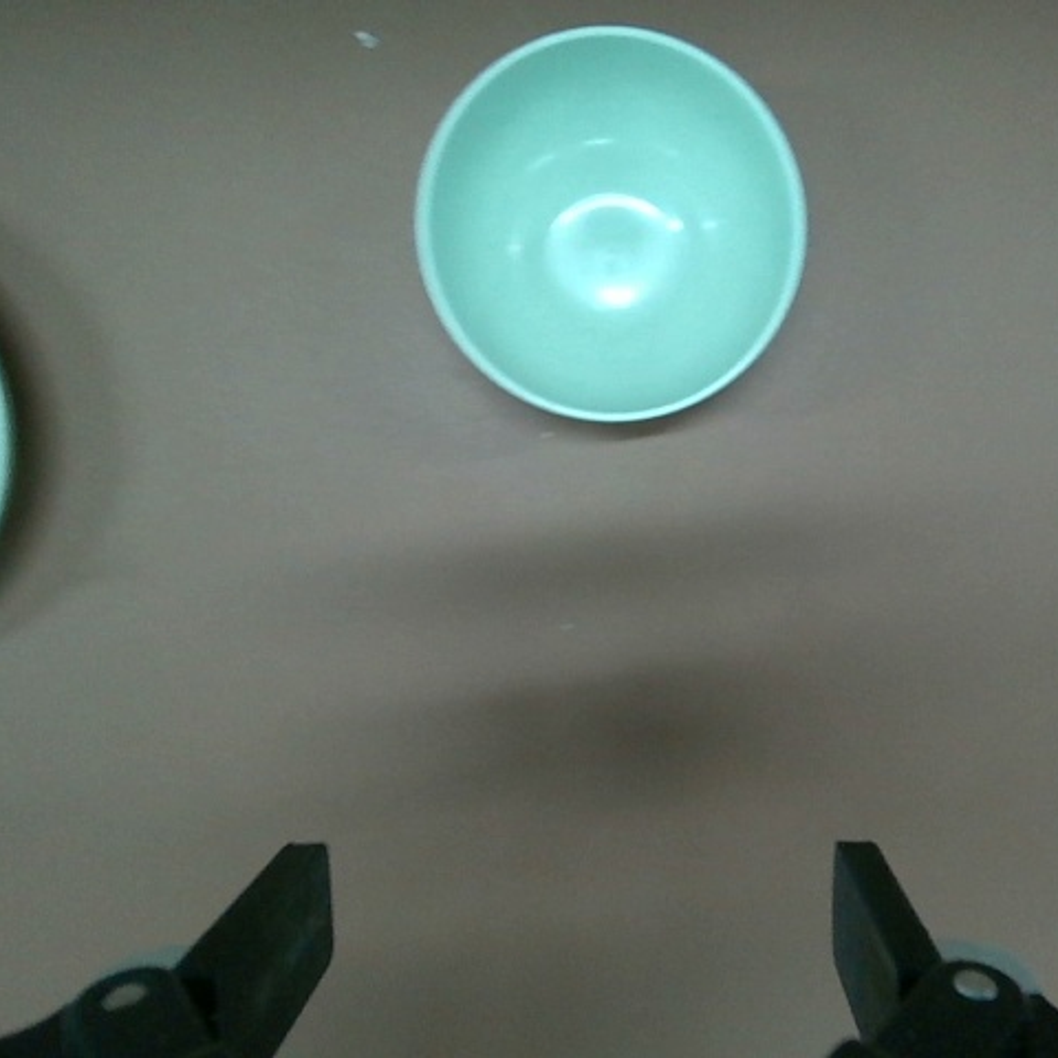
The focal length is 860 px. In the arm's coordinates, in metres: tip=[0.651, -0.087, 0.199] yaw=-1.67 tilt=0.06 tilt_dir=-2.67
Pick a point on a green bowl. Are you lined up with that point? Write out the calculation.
Green bowl: pixel (613, 203)
Going straight down, the gripper lands at: (597, 616)
Offset right in the image: about 0.011 m
Offset up in the image: about 0.169 m
Image right, in the arm's axes = (cos(yaw), sin(yaw)) = (cos(-1.67), sin(-1.67)) = (-0.099, -0.995)
Image up, in the arm's axes = (-sin(yaw), cos(yaw)) = (0.995, -0.099)
Move = offset right * image right + offset up * image up = 0.011 * (-0.099, -0.995) + 0.169 * (0.995, -0.099) = (0.167, -0.028) m
Target = tip + move = (0.651, -0.087) + (0.167, -0.028) = (0.818, -0.115) m
Distance to move = sqrt(0.167^2 + (-0.028)^2) = 0.169 m
Lined up (within 0.02 m)? 0.169 >= 0.02, so no
